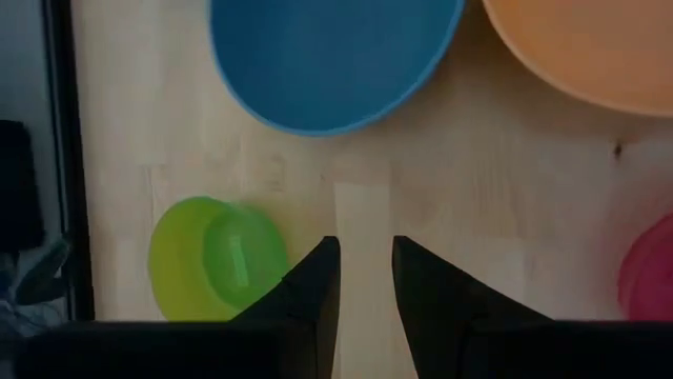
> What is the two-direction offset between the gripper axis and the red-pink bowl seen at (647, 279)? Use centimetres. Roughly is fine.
Go 16 centimetres to the right and 6 centimetres down.
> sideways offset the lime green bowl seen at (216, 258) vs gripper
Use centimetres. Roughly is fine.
12 centimetres to the left or so.
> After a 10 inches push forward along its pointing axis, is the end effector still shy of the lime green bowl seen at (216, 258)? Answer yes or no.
no
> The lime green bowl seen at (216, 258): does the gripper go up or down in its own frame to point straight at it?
You'd move down.
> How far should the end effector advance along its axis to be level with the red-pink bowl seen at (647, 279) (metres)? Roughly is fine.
Looks like 0.07 metres.
